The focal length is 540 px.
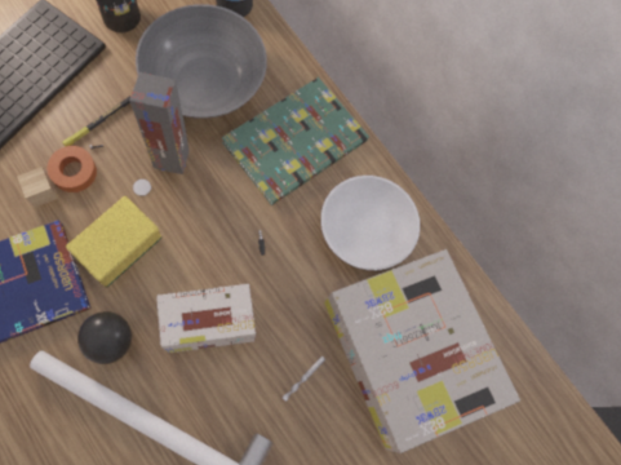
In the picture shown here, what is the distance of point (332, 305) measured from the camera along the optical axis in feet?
2.299

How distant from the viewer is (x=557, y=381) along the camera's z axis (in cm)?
74.8

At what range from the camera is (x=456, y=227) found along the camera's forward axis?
1.402m

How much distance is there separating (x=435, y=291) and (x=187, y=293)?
1.035ft

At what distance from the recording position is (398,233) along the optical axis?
78.1cm

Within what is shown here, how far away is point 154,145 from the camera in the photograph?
0.702m

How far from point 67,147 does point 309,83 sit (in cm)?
36.9

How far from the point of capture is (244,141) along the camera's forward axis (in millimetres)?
789

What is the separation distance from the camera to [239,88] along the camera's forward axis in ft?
2.696

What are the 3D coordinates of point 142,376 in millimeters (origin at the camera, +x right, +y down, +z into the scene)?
(-219, 188, 678)

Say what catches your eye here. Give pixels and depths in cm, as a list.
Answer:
- bowl (204,58): 83.8 cm
- sponge (115,242): 68.9 cm
- hammer (167,435): 63.5 cm
- pencil (97,122): 77.5 cm

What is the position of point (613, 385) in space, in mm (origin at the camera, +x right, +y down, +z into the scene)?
(662, 336, 1208)

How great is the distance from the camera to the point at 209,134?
0.802 metres

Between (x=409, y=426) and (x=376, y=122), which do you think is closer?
(x=409, y=426)

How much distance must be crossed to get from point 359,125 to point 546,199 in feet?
1.537

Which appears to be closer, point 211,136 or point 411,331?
point 411,331

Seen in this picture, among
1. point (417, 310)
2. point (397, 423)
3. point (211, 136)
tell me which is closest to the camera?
point (397, 423)

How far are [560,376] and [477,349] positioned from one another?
0.160 metres
